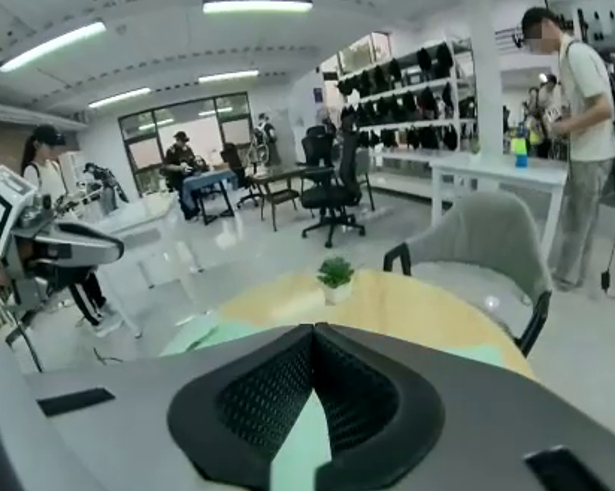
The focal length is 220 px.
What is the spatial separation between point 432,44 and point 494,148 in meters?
1.332

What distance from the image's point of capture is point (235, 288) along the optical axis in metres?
1.834

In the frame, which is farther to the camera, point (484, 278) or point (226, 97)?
point (226, 97)

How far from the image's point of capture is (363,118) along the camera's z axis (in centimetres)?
290.8

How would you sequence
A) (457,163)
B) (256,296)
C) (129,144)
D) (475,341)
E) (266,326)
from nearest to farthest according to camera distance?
(475,341), (266,326), (256,296), (457,163), (129,144)

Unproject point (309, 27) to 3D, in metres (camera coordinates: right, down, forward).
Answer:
(-0.010, -3.470, 2.649)

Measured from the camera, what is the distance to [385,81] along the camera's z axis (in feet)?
7.690

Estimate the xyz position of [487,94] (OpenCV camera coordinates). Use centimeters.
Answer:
(193.3, -155.8, 167.1)

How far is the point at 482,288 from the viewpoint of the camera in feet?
4.123

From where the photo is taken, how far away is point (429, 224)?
83.93 inches

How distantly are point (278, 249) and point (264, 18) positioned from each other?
319.6 cm

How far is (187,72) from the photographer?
10.399 feet

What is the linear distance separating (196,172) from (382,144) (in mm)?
2866

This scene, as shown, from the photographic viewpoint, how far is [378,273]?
1.665ft

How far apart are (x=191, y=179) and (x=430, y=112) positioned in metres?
3.173

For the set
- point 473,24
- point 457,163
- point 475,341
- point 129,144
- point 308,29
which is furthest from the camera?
point 129,144

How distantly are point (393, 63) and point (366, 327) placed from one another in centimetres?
290.1

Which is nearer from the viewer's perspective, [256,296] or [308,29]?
[256,296]

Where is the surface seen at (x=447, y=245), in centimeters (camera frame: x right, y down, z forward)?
(51.7, 1.2, 75.9)

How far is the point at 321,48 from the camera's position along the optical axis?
3.470 metres

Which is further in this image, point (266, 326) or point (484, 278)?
point (484, 278)

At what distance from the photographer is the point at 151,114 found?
14.298 ft

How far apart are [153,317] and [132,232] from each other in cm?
78.9
